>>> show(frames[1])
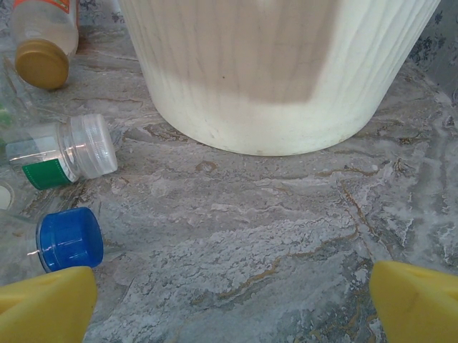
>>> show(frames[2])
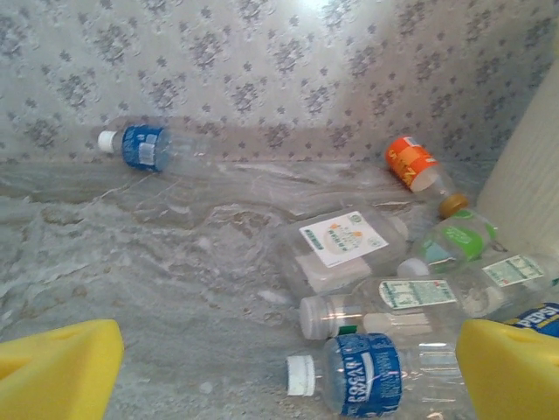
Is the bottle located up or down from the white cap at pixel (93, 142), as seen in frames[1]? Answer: Up.
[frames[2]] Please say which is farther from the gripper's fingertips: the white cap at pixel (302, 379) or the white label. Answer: The white label.
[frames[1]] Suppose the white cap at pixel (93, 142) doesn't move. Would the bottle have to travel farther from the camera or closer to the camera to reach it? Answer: Closer.
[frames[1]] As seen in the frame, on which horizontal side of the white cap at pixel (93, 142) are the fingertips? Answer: Right.
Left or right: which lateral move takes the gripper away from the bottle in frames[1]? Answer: Right.
